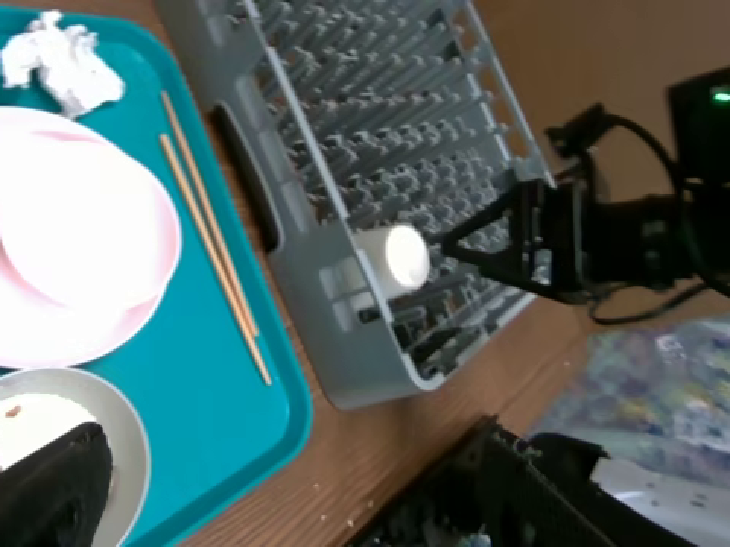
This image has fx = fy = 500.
Q1. camera view, up or down, to get the fingers pointed at the white tissue
A1. up

Q2. Estimate depth: the white tissue. Report lengths in cm.
A2. 35.2 cm

Q3. Gripper fingertips — closer to the teal tray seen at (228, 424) or the white bowl seen at (73, 385)?
A3. the white bowl

Q4. what's the side-to-side gap from the fingers to the white tissue
Report lengths in cm.
A4. 17.4 cm left

